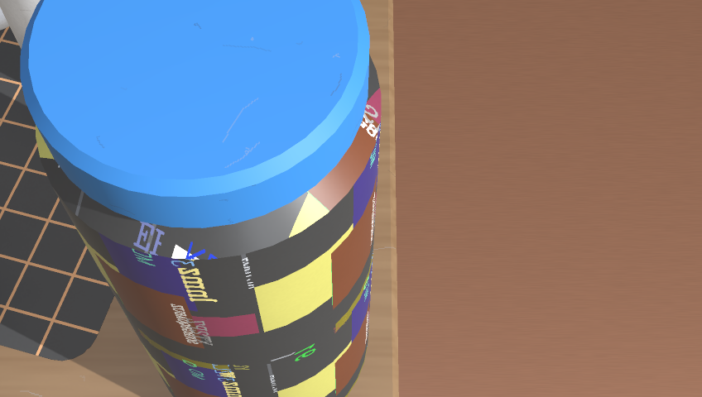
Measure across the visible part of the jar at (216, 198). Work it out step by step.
Actual span ≈ 6.2 cm
Edge pixels: (59, 198), (376, 198)
Span in pixels = 376 - 59 = 317 px
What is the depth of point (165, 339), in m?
0.207
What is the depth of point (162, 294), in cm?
17.9
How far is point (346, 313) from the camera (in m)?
0.220
